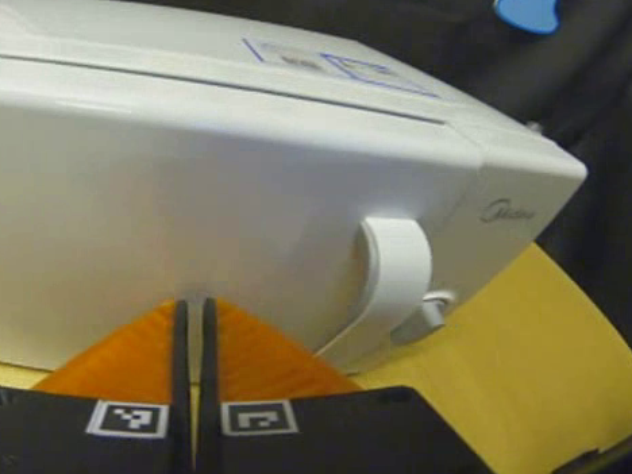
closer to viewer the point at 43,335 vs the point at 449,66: the point at 43,335
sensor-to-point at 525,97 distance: 0.57 m
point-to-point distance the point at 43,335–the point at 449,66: 0.61 m
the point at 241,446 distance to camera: 0.08 m
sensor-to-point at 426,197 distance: 0.14 m
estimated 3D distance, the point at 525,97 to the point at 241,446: 0.65 m
